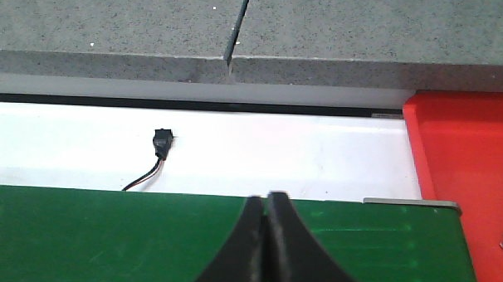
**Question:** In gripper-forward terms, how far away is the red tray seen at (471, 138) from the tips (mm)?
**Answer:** To be level with the red tray seen at (471, 138), the gripper must still advance 346 mm.

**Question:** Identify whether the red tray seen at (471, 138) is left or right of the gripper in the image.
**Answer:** With respect to the fingers, the red tray seen at (471, 138) is located on the right.

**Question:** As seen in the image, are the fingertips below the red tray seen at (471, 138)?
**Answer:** Yes.

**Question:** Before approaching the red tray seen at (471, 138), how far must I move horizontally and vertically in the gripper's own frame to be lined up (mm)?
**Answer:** To line the gripper up with the red tray seen at (471, 138) in its own frame, it should move 238 mm to the right and 125 mm down.

